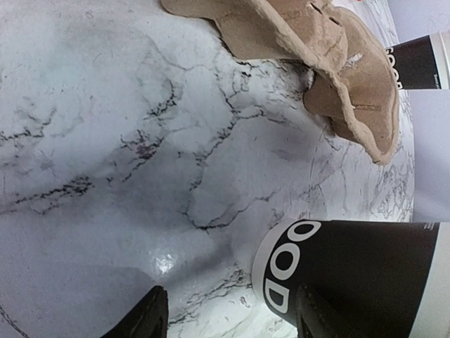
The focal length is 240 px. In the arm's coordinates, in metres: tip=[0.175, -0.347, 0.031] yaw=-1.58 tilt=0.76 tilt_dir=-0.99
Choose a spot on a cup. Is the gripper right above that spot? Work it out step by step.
Cup: at (380, 274)
Going straight down, the gripper lands at: (202, 278)
Error right in the image ~ 0.030 m
Error up in the image ~ 0.016 m
Image right, in the arm's axes = (cos(yaw), sin(yaw)) = (cos(-1.58), sin(-1.58)) = (-0.009, -1.000)
Image up, in the arm's axes = (-sin(yaw), cos(yaw)) = (1.000, -0.009)
Move = error right * image right + error up * image up = 0.030 * (-0.009, -1.000) + 0.016 * (1.000, -0.009) = (0.016, -0.030) m
Target = tip + move = (0.175, -0.347) + (0.016, -0.030) = (0.191, -0.377) m
Distance to move = sqrt(0.016**2 + (-0.030)**2) = 0.034 m
Lined up (within 0.02 m)? 0.034 >= 0.02, so no
